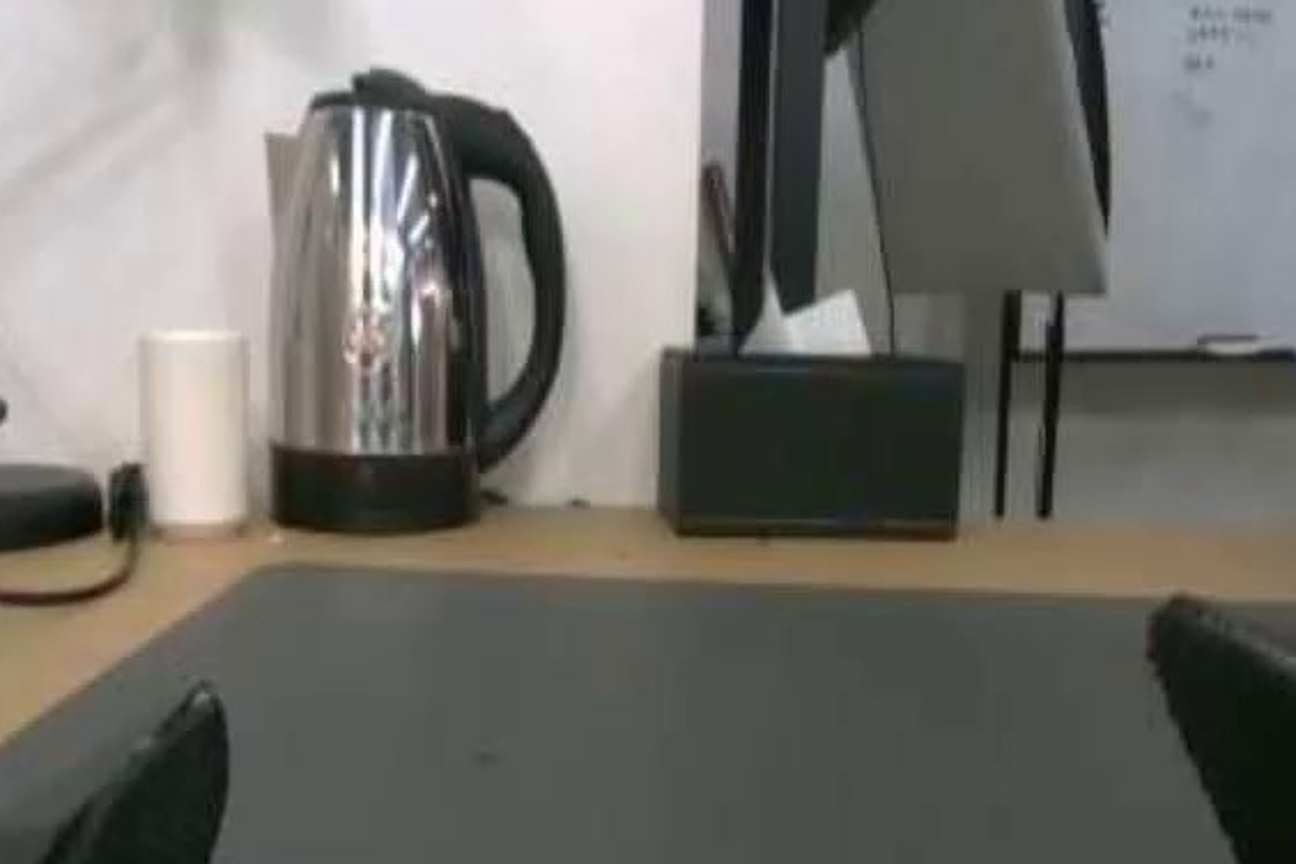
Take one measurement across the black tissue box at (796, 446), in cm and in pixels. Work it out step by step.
Actual size ≈ 20.7 cm
Endpoints: (661, 442), (962, 453)
Apparent size = √((962 − 661)² + (453 − 442)²) = 301 px
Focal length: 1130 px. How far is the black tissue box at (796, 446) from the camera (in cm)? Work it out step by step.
Distance from the camera = focal length × actual size / apparent size = 1130 × 20.7 / 301 = 77.7 cm
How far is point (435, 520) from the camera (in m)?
0.774
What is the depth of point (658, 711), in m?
0.431
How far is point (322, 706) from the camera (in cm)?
42.7
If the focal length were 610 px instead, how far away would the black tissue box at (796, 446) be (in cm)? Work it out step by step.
Distance from the camera = focal length × actual size / apparent size = 610 × 20.7 / 301 = 42.0 cm
